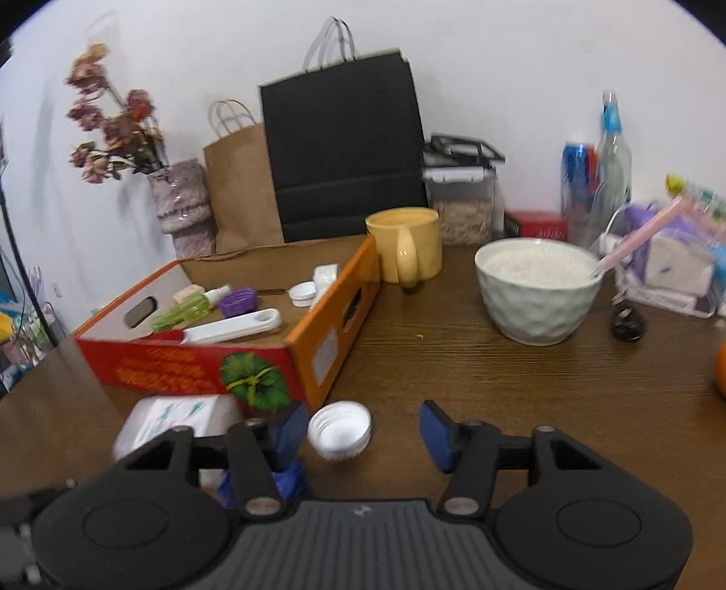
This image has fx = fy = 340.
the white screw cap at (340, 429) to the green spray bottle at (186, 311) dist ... 309 millimetres
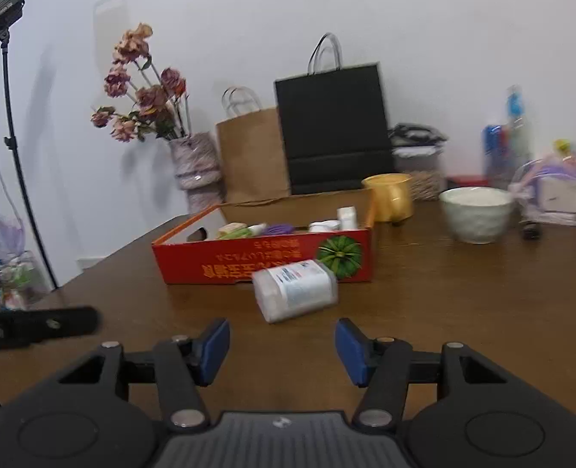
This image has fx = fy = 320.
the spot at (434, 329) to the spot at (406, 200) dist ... 347 millimetres
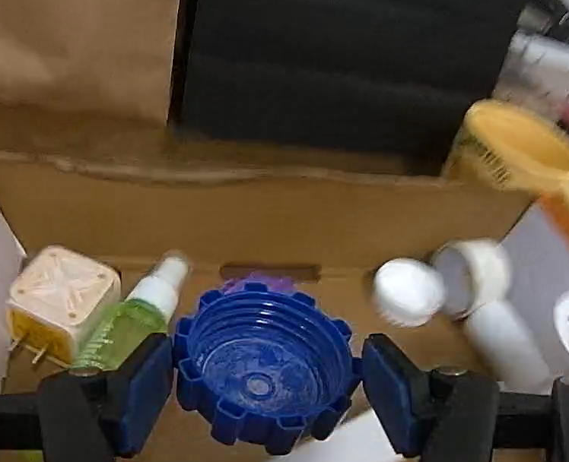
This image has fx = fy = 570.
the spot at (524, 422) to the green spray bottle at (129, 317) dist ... 186 millimetres
